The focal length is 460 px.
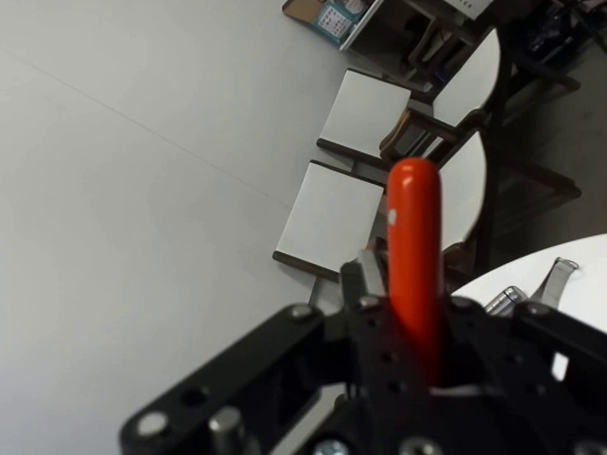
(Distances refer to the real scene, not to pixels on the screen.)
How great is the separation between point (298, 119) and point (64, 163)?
1.013 m

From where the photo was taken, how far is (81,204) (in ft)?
4.850

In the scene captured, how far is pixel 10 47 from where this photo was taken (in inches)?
62.07

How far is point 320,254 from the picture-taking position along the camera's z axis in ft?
5.649

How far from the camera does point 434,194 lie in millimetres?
117

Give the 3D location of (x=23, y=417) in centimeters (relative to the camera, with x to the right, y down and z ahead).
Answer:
(-72.5, 49.3, 118.6)

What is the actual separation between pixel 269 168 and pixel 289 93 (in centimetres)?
45.8

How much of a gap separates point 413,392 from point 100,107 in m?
1.797

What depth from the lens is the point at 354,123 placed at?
2128 millimetres

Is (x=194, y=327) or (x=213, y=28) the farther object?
(x=213, y=28)

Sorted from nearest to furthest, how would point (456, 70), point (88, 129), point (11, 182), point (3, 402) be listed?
point (3, 402) < point (11, 182) < point (88, 129) < point (456, 70)

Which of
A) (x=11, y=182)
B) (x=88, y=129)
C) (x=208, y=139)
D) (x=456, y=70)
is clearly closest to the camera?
(x=11, y=182)

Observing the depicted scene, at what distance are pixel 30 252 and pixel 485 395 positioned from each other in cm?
150.5

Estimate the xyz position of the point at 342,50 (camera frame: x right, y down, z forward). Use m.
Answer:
(0.203, -0.929, 2.430)

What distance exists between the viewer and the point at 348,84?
7.322ft

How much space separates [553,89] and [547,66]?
0.564 feet

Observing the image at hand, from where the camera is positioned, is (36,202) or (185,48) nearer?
(36,202)

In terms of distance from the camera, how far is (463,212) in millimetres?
1375

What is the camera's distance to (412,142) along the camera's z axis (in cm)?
182.3

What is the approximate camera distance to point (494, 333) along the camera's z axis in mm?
109

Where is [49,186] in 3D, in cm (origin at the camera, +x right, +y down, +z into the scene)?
(-80.5, -13.1, 144.9)

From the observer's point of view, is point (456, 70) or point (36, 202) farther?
point (456, 70)

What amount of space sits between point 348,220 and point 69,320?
1.029m
